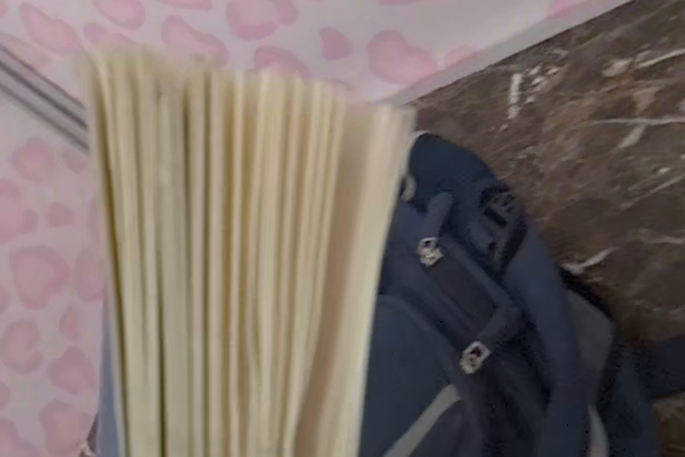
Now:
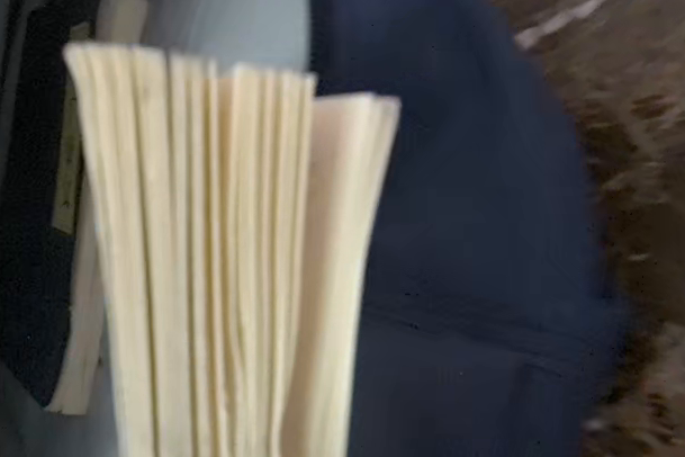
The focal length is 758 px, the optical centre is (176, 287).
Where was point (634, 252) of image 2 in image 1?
out of view
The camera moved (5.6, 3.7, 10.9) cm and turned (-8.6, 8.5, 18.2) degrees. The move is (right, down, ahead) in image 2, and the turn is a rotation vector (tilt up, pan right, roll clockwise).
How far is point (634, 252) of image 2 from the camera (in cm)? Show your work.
In image 1: out of view, so can't triangulate
Estimated depth ≈ 18.7 cm
